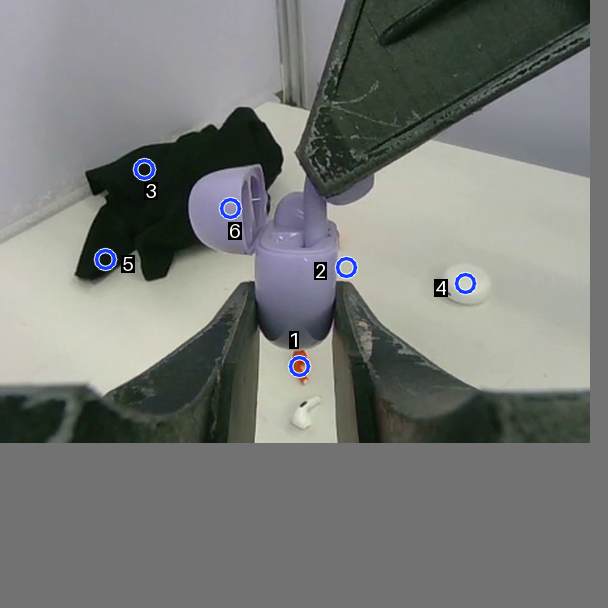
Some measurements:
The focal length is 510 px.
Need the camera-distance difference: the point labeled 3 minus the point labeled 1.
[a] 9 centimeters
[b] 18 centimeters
[b]
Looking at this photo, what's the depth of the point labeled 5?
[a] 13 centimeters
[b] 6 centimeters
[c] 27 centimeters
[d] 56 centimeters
[d]
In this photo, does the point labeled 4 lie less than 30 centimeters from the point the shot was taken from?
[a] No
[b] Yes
[a]
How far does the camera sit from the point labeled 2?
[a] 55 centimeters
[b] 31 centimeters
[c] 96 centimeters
[a]
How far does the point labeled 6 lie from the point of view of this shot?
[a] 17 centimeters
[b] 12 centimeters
[b]
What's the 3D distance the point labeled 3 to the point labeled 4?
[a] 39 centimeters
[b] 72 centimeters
[a]
